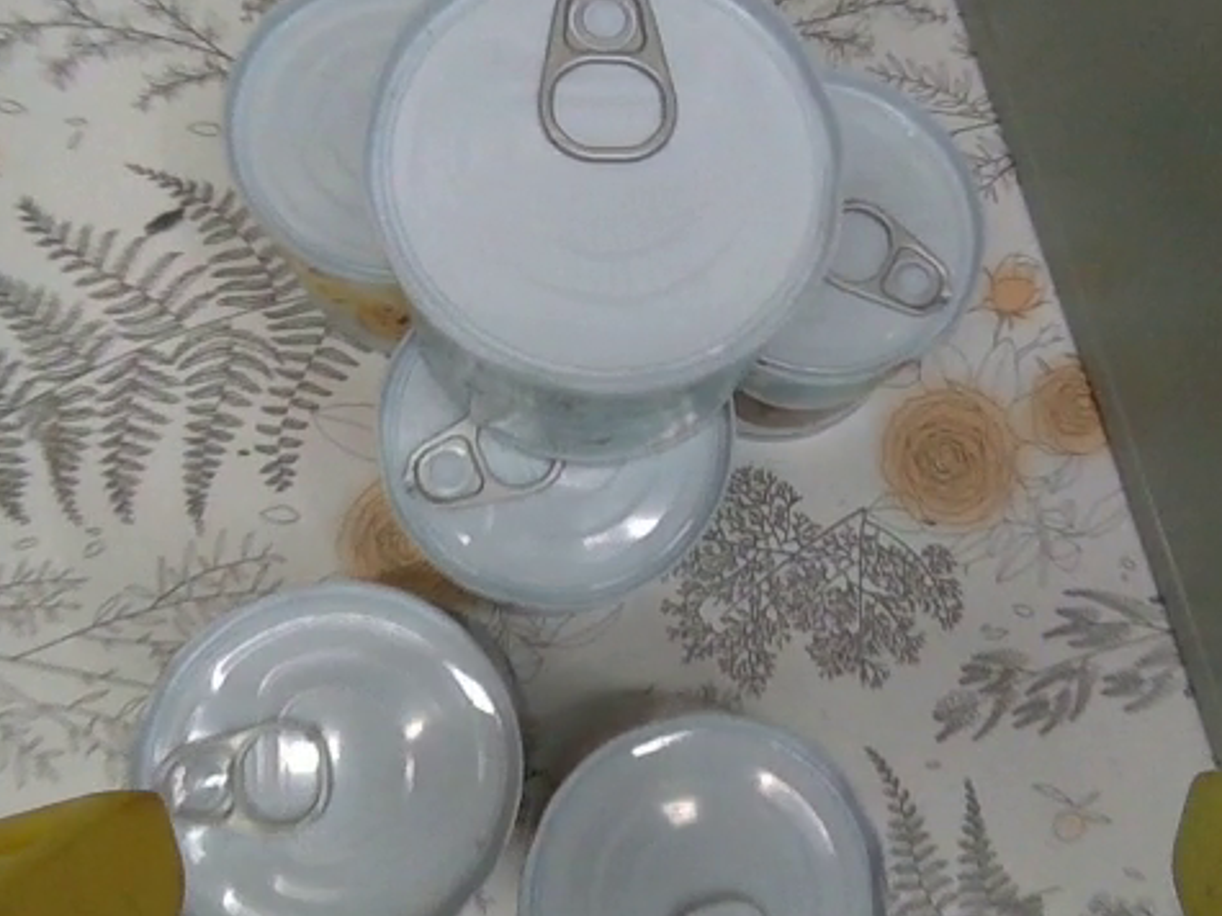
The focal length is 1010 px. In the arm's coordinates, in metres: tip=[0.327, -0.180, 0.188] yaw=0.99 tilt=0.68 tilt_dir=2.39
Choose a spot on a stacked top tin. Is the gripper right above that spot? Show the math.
Stacked top tin: at (603, 158)
Where the gripper would land: (603, 757)
Gap right in the image ≈ -0.004 m
Gap up in the image ≈ 0.093 m
Image right, in the arm's axes = (cos(yaw), sin(yaw)) = (cos(0.99), sin(0.99)) = (0.549, 0.836)
Image up, in the arm's axes = (-sin(yaw), cos(yaw)) = (-0.836, 0.549)
Move = gap right × image right + gap up × image up = -0.004 × (0.549, 0.836) + 0.093 × (-0.836, 0.549) = (-0.080, 0.048) m
Goal = tip + move = (0.327, -0.180) + (-0.080, 0.048) = (0.247, -0.132) m
Distance to move = √((-0.080)² + 0.048²) = 0.093 m
Lined up (within 0.02 m)? 0.093 ≥ 0.02, so no
